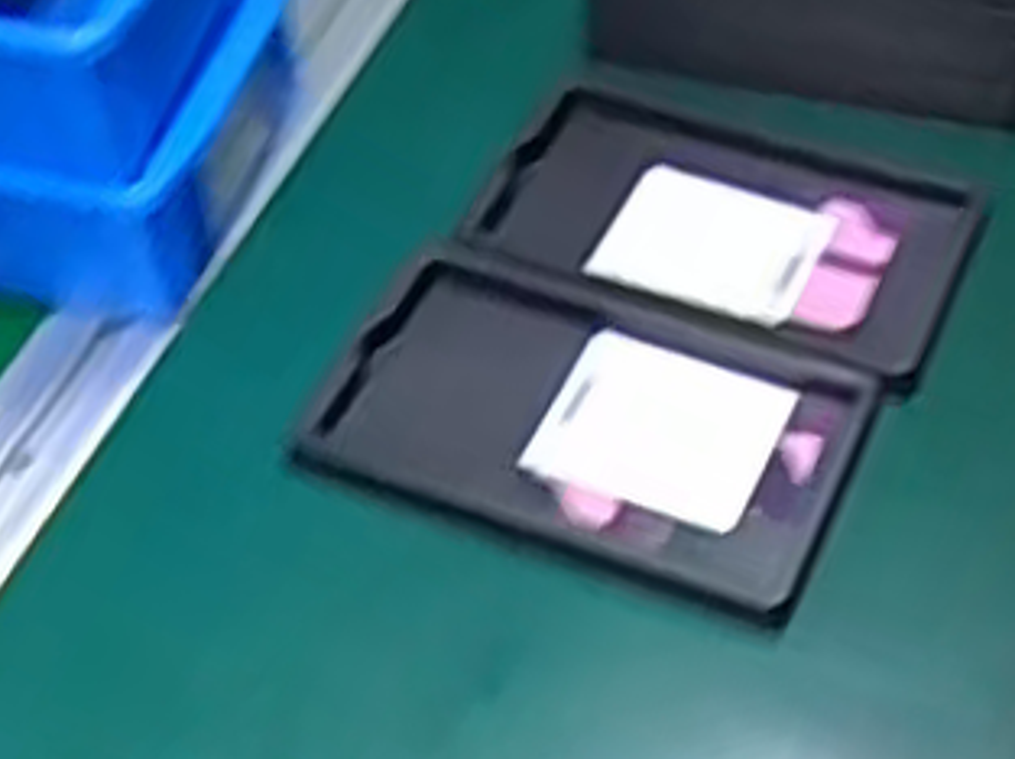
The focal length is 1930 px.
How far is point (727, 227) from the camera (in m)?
0.651
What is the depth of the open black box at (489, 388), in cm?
59.9
